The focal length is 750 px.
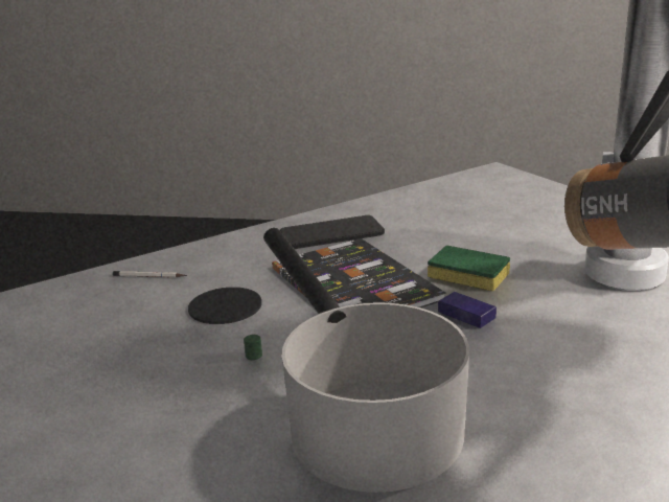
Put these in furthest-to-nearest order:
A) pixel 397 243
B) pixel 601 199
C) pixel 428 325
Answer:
1. pixel 397 243
2. pixel 428 325
3. pixel 601 199

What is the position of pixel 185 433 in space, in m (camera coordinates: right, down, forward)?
(-0.144, 0.177, 0.734)

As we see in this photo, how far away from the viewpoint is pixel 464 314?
895 mm

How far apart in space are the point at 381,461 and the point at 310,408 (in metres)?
0.074

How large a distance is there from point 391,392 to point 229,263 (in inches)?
15.99

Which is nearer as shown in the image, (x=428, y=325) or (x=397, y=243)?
(x=428, y=325)

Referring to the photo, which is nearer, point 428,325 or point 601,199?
point 601,199

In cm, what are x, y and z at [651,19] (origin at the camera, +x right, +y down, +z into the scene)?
(33.7, -24.6, 78.2)

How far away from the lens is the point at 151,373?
2.736 ft

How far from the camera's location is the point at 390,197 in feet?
4.308

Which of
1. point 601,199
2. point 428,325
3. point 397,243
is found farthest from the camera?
point 397,243

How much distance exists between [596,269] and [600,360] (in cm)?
19.2

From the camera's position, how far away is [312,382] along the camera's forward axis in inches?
29.66

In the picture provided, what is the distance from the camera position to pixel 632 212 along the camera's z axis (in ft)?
1.831

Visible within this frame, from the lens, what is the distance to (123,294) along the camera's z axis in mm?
1016

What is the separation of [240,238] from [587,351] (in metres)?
0.566

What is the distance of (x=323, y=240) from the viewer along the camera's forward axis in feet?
3.718

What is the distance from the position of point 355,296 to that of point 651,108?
1.490 feet

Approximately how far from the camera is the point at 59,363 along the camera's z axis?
0.864 metres

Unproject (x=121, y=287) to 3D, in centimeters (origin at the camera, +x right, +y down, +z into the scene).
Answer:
(-29.1, 4.9, 103.7)

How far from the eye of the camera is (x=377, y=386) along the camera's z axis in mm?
781

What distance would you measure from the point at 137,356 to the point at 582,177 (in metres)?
0.536
